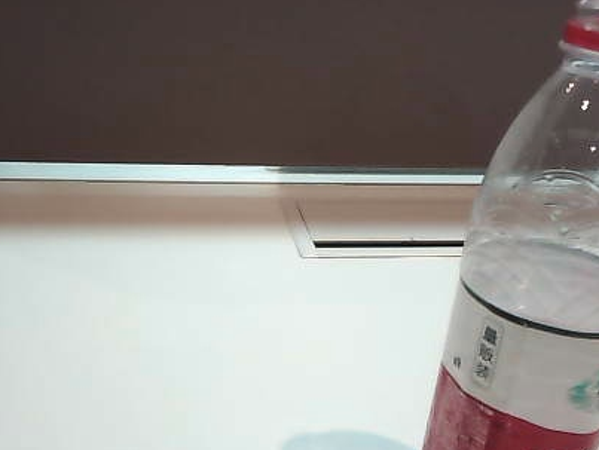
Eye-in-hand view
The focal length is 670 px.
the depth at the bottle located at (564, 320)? It's 8.5 in away.
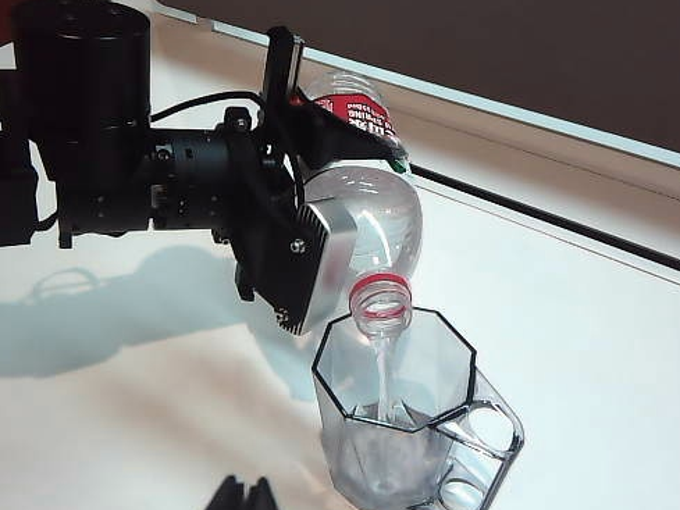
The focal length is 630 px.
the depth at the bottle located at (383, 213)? It's 12.1 in away.
